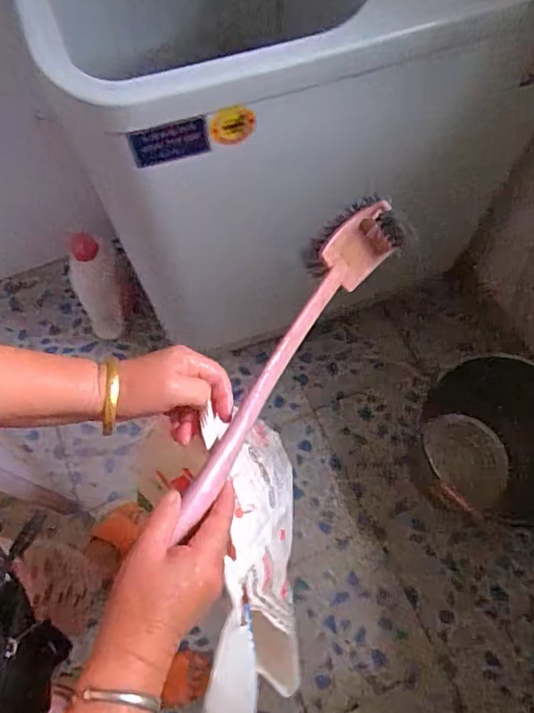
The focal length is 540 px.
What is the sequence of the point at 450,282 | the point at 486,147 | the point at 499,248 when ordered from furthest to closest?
the point at 450,282 → the point at 499,248 → the point at 486,147

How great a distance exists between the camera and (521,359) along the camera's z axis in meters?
1.29

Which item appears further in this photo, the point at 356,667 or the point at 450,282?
the point at 450,282

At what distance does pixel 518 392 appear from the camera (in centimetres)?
131.4

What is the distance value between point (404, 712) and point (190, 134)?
122.0 centimetres

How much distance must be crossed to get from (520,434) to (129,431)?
97.8 cm

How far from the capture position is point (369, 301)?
4.632ft

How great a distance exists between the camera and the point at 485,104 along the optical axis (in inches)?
32.70

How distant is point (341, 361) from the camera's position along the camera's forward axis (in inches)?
56.89

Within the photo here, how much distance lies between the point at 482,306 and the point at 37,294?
3.843 ft

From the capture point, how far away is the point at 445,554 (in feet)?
4.16

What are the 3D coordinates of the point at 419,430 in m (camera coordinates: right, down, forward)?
(0.386, 0.187, 1.374)

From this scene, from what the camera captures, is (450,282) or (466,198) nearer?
(466,198)

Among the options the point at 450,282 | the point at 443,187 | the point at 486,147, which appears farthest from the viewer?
the point at 450,282

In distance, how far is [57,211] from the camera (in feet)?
4.15

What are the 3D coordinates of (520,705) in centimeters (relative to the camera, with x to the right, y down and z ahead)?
(54.6, 75.2, 116.7)

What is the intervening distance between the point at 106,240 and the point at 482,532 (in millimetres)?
1132

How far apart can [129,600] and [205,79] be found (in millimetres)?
540

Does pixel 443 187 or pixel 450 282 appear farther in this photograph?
pixel 450 282

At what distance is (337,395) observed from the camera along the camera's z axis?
1.42 m

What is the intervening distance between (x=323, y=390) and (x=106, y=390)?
1046mm

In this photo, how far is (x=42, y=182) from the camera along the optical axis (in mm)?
1201

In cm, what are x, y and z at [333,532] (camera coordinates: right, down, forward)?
(15.9, 41.9, 129.2)
